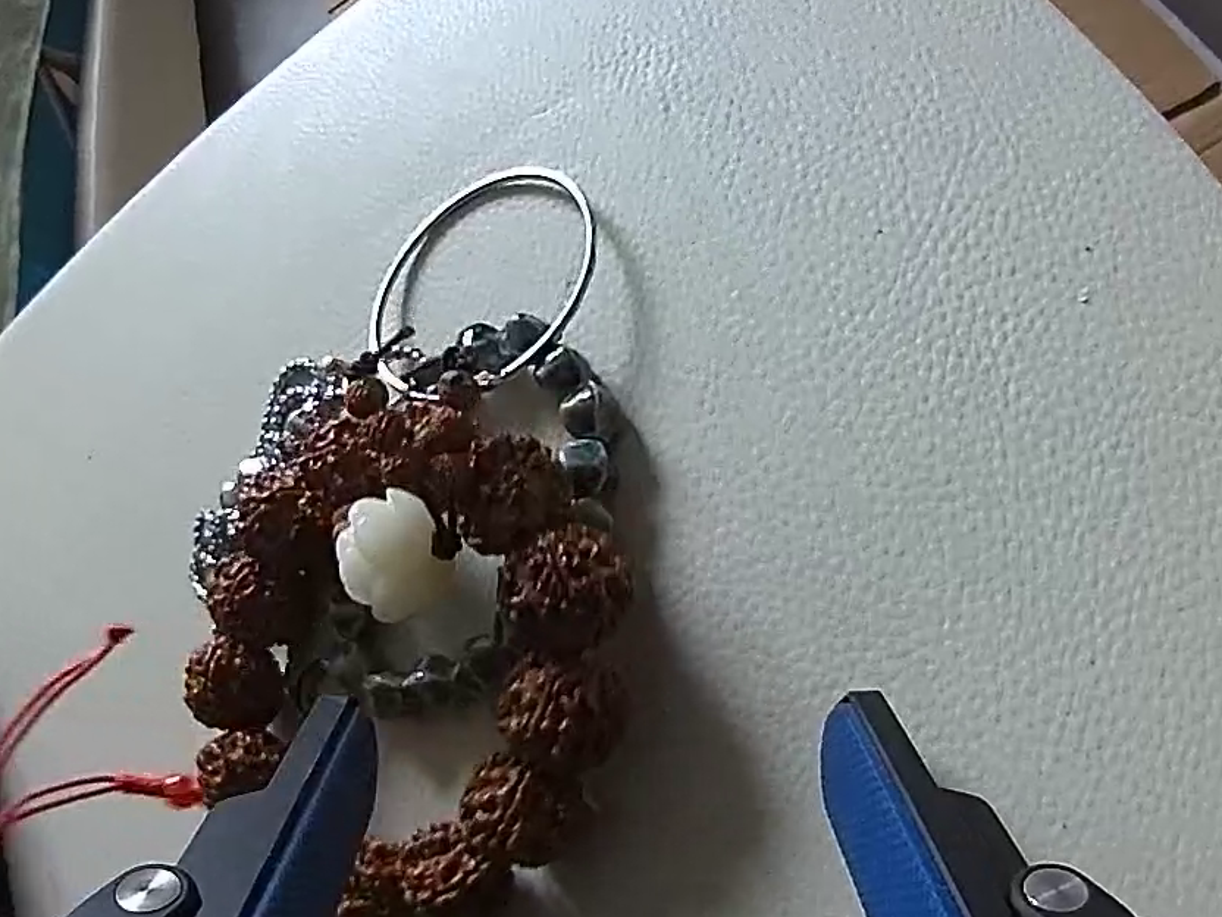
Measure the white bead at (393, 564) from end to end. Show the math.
Real size ≈ 1.9 cm
Endpoints: (364, 498), (415, 614)
Size in the image = √((415 − 364)² + (614 − 498)²) = 127 px
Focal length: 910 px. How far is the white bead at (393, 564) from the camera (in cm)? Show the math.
Depth = focal length × real size / size in the image = 910 × 1.9 / 127 = 13.6 cm
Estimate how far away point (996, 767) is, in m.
0.11
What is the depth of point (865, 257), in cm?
13.6
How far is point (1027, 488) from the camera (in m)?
0.12
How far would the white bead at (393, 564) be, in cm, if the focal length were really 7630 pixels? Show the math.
Depth = focal length × real size / size in the image = 7630 × 1.9 / 127 = 114.1 cm
